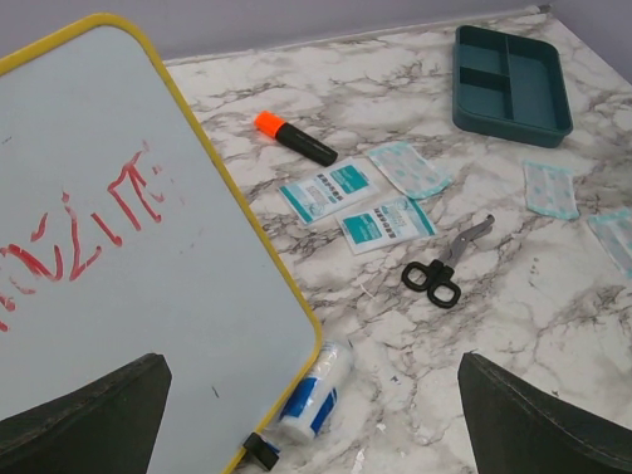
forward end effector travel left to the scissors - 0.26 m
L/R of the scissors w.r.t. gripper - right
